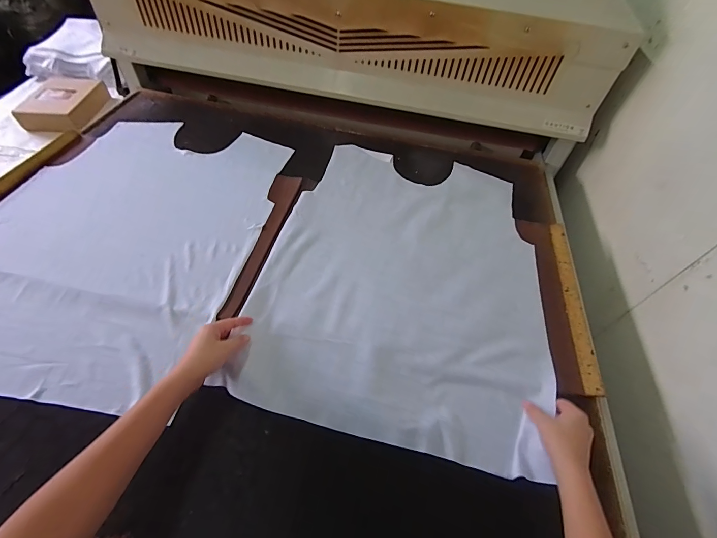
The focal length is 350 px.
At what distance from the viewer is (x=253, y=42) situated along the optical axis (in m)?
0.960

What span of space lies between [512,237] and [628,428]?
1.396 feet

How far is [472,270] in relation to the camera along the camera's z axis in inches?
28.58

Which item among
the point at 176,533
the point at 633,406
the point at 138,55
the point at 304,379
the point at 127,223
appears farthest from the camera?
the point at 138,55

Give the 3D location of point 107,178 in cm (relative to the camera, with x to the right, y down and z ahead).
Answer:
(-57.7, -20.9, 80.4)

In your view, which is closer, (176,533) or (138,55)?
(176,533)

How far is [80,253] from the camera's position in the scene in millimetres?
681

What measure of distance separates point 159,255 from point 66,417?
0.308m

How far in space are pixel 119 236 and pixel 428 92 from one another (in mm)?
833

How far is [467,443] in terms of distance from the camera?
1.703 ft

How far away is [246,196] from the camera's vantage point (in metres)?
0.816

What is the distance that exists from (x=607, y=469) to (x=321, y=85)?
1.068 metres

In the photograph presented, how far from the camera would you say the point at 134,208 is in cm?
76.9

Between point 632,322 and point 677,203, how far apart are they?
247mm

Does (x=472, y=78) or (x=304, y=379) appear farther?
(x=472, y=78)

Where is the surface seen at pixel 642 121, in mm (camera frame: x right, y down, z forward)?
(673, -348, 823)

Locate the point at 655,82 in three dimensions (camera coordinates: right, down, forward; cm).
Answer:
(68.9, -43.3, 80.6)

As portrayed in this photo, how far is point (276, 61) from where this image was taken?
3.234ft

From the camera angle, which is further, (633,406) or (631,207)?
(631,207)

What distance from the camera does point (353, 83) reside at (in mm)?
980

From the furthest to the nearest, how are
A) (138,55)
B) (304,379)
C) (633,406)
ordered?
(138,55) > (633,406) > (304,379)

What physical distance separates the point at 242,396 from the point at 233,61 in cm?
94.6

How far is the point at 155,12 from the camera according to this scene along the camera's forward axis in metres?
0.939
